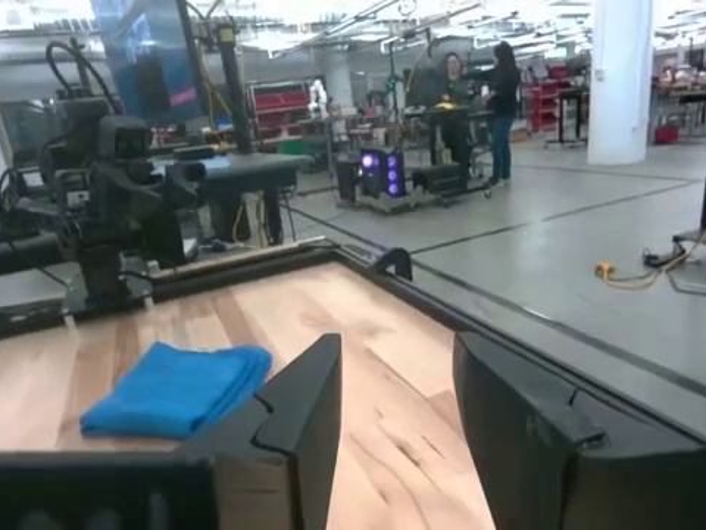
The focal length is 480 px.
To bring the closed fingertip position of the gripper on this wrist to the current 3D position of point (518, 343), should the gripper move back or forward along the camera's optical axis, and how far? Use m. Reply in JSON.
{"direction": "forward", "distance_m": 0.371}

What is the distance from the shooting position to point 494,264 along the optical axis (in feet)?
11.142

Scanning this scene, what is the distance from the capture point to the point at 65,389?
0.507 m

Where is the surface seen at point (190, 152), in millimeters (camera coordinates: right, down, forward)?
(-504, -348, 1478)

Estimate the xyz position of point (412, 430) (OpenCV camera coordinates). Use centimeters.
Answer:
(4.9, 13.6, 39.1)

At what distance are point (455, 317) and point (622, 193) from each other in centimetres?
509.9

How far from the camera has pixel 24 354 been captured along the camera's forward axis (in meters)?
0.599

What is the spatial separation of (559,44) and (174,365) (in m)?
7.022

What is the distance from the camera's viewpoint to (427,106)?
5.316 metres

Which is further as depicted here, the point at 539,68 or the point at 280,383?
the point at 539,68

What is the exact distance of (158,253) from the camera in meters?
1.062

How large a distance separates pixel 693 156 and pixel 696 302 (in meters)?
4.335

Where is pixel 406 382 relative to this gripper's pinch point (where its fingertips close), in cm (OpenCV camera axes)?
(4.1, 9.3, 34.8)

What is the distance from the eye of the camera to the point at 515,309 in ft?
8.814

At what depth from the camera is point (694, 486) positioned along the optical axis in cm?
4.1

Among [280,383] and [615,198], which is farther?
[615,198]

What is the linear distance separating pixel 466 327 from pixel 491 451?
0.461m

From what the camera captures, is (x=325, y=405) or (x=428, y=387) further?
(x=428, y=387)

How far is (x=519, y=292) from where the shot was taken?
2895mm

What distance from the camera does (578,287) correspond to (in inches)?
113.45

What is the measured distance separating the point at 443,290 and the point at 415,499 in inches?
108.60

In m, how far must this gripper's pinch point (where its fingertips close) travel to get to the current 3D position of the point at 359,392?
0.355

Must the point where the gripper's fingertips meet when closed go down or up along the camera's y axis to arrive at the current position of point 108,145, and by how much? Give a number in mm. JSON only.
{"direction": "up", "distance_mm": 161}

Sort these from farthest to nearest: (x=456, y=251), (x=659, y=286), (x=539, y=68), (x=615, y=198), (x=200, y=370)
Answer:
1. (x=539, y=68)
2. (x=615, y=198)
3. (x=456, y=251)
4. (x=659, y=286)
5. (x=200, y=370)

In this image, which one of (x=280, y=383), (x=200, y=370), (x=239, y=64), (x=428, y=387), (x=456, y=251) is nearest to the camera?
(x=280, y=383)

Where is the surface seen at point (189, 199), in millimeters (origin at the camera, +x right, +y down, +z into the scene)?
(-197, -78, 573)

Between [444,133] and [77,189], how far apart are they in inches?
198.00
